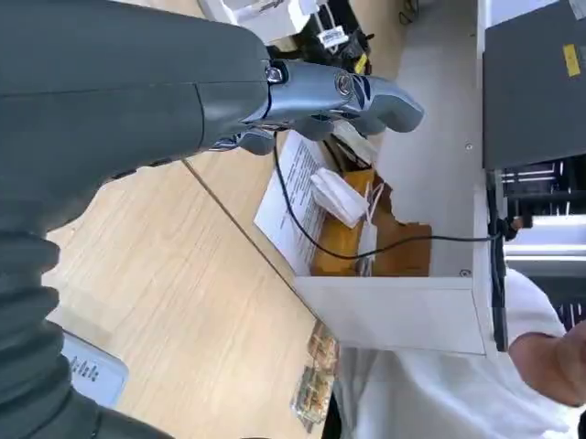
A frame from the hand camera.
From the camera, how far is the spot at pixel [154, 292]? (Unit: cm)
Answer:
about 33.8 cm
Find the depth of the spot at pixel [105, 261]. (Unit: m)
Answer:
about 0.302 m
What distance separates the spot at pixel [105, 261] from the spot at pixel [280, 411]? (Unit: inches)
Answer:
about 12.3 in
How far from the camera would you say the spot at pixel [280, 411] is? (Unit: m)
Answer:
about 0.495 m
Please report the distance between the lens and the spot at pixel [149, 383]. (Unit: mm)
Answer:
about 329 mm
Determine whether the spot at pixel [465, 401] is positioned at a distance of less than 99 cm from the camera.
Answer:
yep
